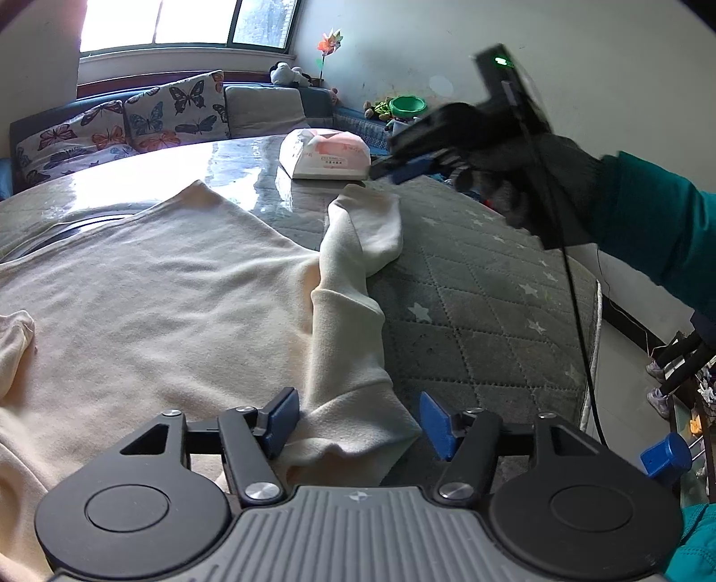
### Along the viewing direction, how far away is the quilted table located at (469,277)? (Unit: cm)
32.6 cm

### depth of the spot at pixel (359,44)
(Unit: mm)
2046 mm

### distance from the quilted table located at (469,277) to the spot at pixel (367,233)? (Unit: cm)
11.3 cm

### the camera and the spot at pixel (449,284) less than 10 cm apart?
no

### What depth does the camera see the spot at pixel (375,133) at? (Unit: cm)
212.8 cm

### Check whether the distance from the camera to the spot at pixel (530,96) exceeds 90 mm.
yes

